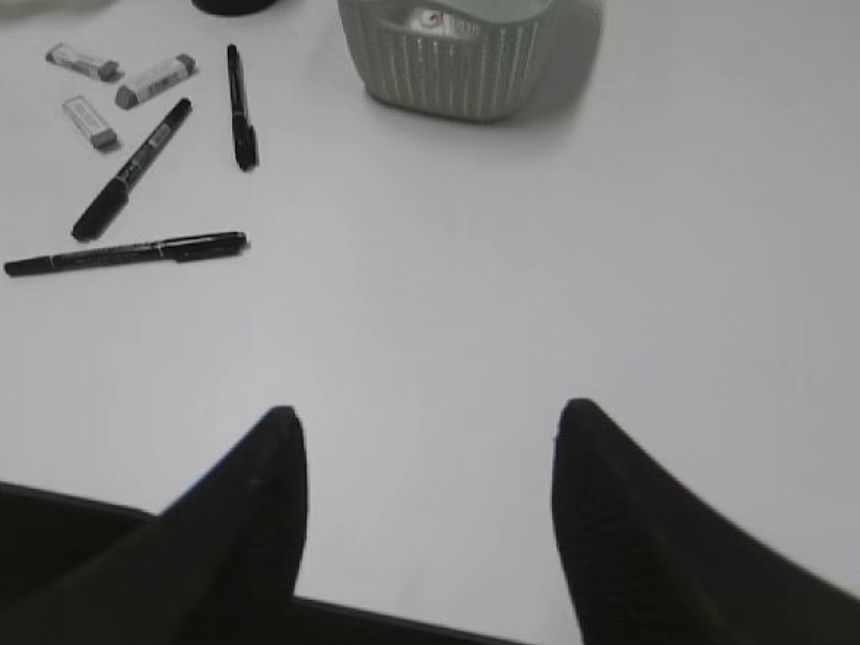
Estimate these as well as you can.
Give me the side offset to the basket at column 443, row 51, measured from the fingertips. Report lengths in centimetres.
right by 1.3 centimetres
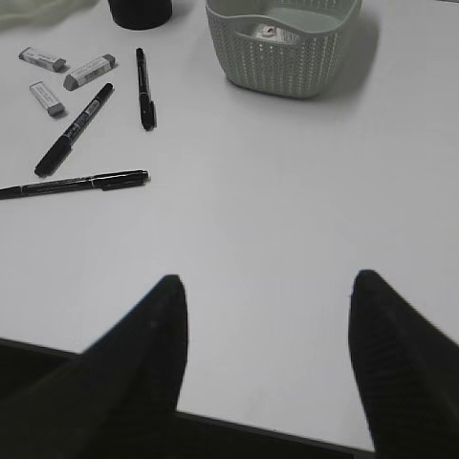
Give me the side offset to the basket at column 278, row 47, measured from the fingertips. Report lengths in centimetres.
right by 1.5 centimetres
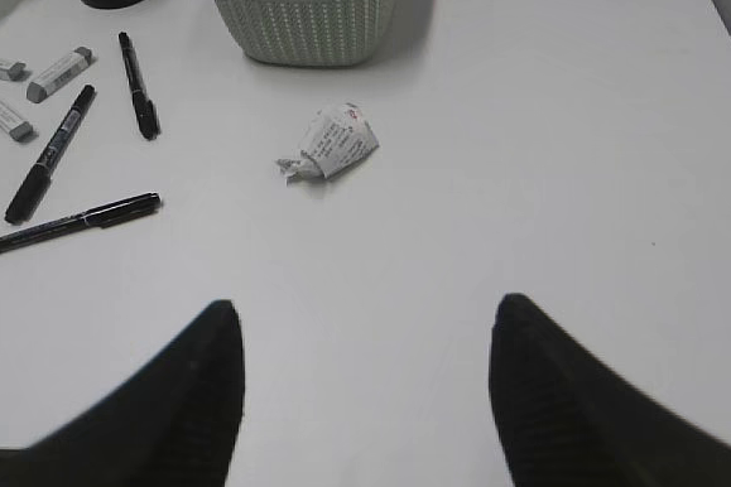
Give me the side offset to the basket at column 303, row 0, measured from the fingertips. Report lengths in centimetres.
left by 4.1 centimetres
